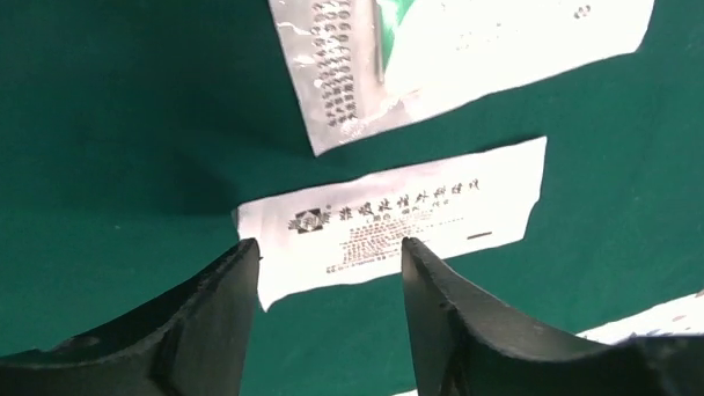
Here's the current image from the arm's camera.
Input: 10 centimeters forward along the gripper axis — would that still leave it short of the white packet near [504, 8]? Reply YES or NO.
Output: NO
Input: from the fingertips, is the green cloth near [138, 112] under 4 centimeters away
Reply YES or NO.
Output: NO
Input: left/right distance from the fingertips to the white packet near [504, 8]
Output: Best guess: 5.5 centimeters right.
